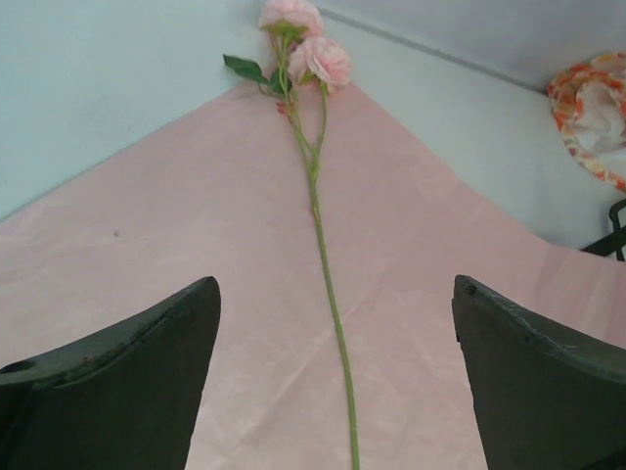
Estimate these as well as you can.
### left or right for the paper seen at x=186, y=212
Left

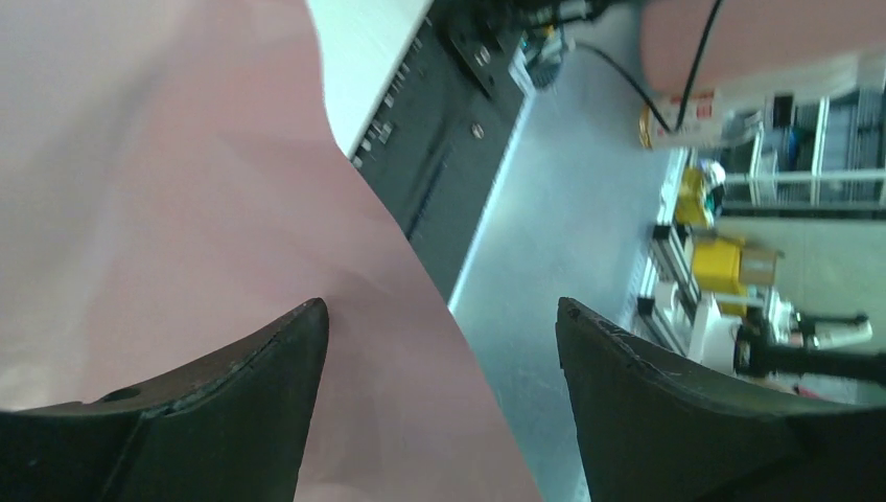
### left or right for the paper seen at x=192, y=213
Left

